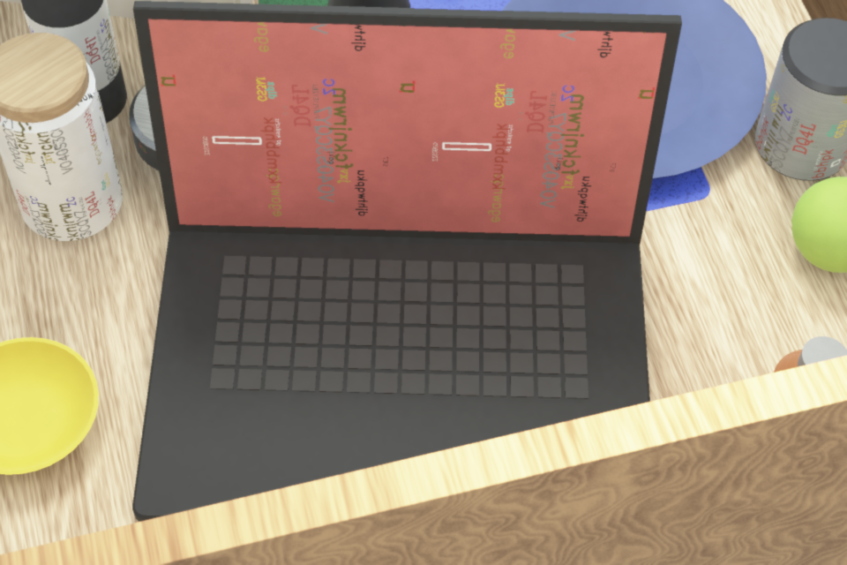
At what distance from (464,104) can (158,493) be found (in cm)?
33.1

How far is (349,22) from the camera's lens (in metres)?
0.994

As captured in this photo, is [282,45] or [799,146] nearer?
[282,45]

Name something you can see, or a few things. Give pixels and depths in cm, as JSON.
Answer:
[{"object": "jar", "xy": [56, 139], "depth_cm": 105.6}]

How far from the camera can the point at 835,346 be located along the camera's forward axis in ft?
3.237

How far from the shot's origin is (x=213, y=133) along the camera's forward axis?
107.3 cm

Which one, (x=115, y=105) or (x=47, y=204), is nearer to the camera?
(x=47, y=204)

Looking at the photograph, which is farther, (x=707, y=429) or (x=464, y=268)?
(x=464, y=268)

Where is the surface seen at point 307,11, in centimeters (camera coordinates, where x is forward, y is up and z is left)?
(98.9, 17.2, 7.4)

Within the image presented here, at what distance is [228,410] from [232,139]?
0.187m

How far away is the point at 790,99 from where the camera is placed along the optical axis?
3.735ft

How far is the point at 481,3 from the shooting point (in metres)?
1.297

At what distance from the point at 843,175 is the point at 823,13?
2.297 feet

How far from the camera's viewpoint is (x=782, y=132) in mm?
1168

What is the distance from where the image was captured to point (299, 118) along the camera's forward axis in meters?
1.060

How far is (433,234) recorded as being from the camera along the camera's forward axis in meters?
1.149

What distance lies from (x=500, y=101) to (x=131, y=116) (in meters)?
0.309

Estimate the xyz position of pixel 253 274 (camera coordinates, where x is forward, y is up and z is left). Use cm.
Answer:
(113.1, 0.5, 12.4)
